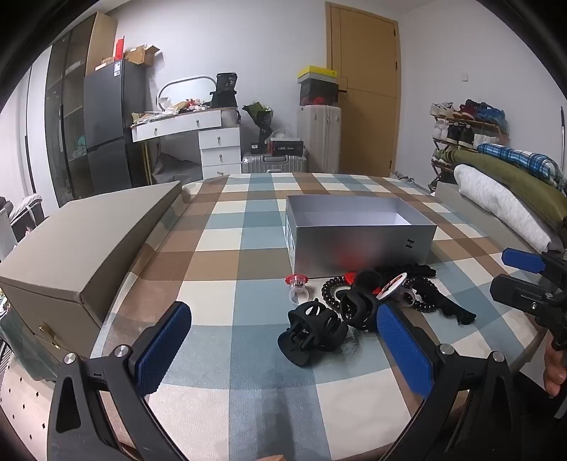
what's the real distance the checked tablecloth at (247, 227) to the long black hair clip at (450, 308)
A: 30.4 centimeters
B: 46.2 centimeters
A

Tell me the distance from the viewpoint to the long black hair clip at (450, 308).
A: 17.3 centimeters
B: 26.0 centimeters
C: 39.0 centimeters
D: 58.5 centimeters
A

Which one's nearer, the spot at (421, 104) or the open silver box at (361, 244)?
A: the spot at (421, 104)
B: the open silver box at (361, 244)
B

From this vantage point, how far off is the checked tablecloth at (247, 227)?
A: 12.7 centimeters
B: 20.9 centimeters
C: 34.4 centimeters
C

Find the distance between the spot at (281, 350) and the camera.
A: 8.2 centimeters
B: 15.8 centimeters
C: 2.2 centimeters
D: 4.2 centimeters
B

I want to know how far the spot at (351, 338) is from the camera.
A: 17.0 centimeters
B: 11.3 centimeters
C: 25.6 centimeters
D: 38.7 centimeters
A

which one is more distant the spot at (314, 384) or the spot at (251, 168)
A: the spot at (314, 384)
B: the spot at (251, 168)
B

